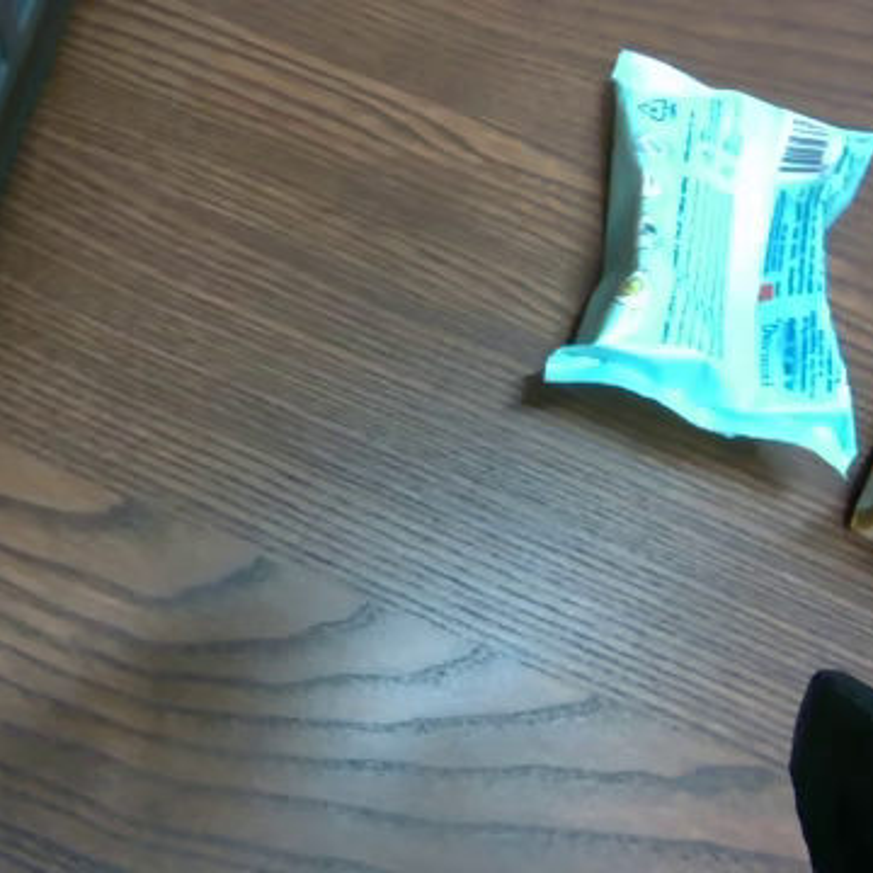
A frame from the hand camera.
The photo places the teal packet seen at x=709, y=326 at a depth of 0.213 m.
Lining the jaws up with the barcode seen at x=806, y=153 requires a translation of 0.135 m to the right and 0.045 m up.
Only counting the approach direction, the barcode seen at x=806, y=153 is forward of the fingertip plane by 0.185 m.
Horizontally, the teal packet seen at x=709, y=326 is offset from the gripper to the right.
